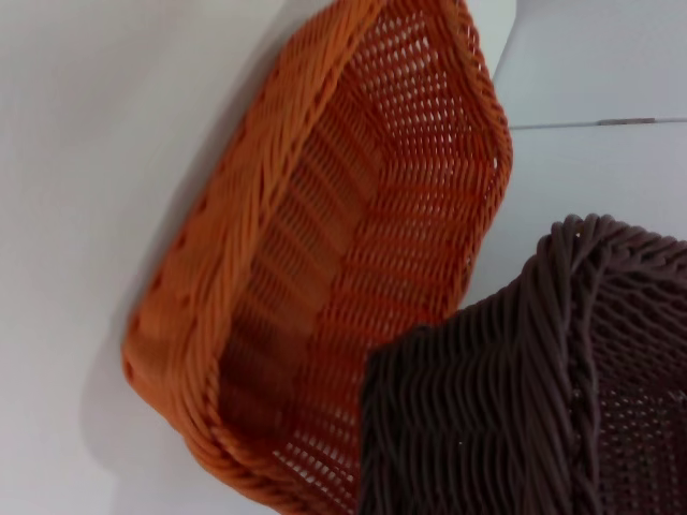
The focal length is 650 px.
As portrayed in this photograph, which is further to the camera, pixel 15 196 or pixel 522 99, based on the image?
pixel 522 99

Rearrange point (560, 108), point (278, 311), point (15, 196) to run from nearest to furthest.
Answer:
1. point (15, 196)
2. point (278, 311)
3. point (560, 108)

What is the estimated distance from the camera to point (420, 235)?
0.489 metres

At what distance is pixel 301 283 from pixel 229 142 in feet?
0.417

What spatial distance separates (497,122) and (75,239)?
0.977 ft

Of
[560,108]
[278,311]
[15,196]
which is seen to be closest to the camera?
[15,196]

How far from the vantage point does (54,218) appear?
0.905 feet

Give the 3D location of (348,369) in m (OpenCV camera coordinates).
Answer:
(-0.002, 0.076, 0.447)

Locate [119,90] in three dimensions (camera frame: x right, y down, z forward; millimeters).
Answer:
(-103, -75, 293)

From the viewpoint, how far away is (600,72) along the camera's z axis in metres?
0.708

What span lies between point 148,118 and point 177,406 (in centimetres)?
13.6

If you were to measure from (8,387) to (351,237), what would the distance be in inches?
10.65

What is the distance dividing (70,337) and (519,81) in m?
0.606

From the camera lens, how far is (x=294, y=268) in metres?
0.436

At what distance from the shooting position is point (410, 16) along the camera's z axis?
1.340 ft

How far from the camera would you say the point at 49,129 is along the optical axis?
26.9 centimetres

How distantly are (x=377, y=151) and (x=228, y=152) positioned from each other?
0.186 m

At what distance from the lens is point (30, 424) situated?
284 millimetres

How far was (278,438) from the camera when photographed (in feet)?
1.372

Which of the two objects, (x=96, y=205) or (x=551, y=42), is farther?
(x=551, y=42)

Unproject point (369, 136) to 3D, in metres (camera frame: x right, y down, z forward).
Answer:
(0.014, -0.092, 0.490)

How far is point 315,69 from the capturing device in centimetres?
29.8
